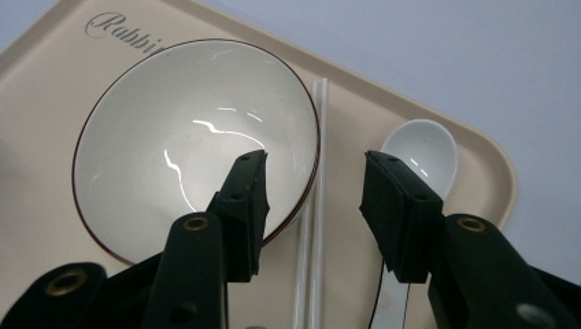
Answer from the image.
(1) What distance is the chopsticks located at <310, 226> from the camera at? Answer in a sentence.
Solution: From where the picture was taken, the chopsticks located at <310, 226> is about 0.178 metres away.
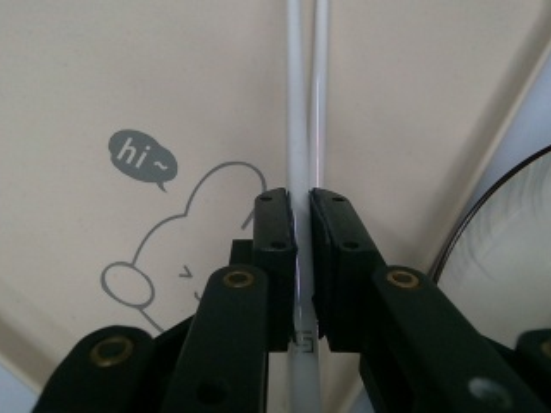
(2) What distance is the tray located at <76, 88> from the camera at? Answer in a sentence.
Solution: From where the picture was taken, the tray located at <76, 88> is about 0.159 metres away.
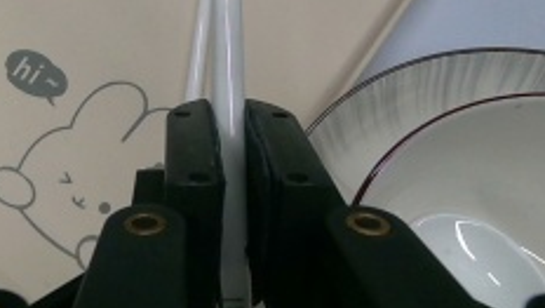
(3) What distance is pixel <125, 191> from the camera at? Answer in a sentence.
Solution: From where the picture was taken, pixel <125, 191> is about 0.194 metres away.
